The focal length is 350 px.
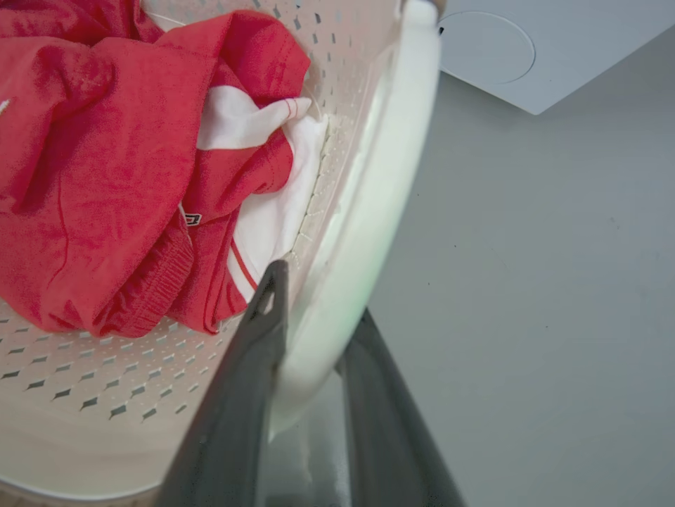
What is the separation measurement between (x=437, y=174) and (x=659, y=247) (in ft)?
1.060

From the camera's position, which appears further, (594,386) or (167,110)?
(594,386)

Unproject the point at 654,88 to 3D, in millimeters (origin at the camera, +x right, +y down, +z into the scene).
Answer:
(457, -238, 525)

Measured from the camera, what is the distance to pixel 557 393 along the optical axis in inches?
18.77

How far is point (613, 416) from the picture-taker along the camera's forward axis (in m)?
0.479

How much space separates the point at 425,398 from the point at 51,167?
457 millimetres

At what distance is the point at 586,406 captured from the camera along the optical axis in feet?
1.573

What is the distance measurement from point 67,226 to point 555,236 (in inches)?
21.34

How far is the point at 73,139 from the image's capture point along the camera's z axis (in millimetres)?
172

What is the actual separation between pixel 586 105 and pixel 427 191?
26.2cm

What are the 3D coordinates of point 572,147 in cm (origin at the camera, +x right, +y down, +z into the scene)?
(32.2, -14.6, 50.5)

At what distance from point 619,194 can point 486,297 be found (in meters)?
0.237

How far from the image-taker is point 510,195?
19.37 inches

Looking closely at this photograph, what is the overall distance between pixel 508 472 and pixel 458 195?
0.363m

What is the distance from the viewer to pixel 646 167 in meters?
0.513

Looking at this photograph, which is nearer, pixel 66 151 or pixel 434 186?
pixel 66 151

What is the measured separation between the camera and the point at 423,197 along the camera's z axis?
1.564 feet

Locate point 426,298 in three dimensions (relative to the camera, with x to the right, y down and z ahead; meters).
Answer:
(0.113, 0.059, 0.466)

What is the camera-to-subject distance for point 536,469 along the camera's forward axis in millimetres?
464

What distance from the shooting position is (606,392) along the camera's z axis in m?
0.483

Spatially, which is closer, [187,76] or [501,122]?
[187,76]
